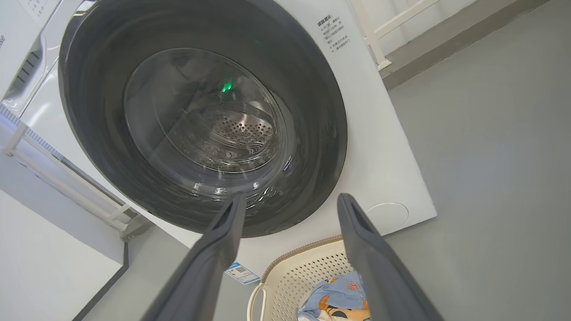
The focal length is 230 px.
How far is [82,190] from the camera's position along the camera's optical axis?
1446 millimetres

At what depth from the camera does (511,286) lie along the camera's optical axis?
36.9 cm

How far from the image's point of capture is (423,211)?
1.641 feet

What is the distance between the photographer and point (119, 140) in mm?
408

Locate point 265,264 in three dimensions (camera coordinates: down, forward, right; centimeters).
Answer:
(28.2, 62.7, -5.5)

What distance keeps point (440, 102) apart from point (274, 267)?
2.539 feet

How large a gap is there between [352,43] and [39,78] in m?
0.498

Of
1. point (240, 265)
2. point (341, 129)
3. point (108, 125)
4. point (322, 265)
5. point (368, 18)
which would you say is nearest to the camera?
point (341, 129)

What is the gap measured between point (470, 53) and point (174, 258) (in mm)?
1547

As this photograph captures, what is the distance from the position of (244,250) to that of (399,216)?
380mm

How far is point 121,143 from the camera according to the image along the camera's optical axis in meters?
0.413

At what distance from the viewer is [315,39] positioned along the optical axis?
31.1 centimetres

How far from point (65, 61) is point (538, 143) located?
0.913m

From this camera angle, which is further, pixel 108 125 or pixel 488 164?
pixel 488 164

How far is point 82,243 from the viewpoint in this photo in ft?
4.166

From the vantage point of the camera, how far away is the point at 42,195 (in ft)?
4.204

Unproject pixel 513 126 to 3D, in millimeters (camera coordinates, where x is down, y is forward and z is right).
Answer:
(-88, 576, 582)

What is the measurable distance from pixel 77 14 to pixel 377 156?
0.488 meters

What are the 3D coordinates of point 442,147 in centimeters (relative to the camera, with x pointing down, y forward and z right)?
(-3.8, 65.8, 44.7)

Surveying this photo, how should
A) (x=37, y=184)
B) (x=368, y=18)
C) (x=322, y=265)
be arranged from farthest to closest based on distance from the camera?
(x=37, y=184)
(x=368, y=18)
(x=322, y=265)

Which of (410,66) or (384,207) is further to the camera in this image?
(410,66)

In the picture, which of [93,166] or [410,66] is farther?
[410,66]

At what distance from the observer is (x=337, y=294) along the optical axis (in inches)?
17.35
